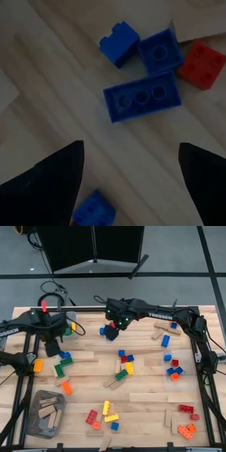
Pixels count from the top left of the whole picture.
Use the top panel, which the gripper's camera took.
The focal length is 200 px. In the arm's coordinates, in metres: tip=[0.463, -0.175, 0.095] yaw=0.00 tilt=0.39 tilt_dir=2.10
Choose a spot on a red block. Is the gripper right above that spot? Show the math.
Red block: pixel (202, 62)
Where the gripper would land: (144, 129)
Error right in the image ~ 0.050 m
Error up in the image ~ 0.060 m
Image right, in the arm's axes = (cos(yaw), sin(yaw)) = (cos(0.00), sin(0.00)) = (1.000, 0.000)
Image up, in the arm's axes = (-sin(yaw), cos(yaw)) = (0.000, 1.000)
Move = error right * image right + error up * image up = 0.050 * (1.000, 0.000) + 0.060 * (0.000, 1.000) = (0.050, 0.060) m
Target = tip + move = (0.463, -0.175) + (0.050, 0.060) = (0.513, -0.115) m
Distance to move = sqrt(0.050**2 + 0.060**2) = 0.078 m
Lined up (within 0.02 m)? 0.078 >= 0.02, so no
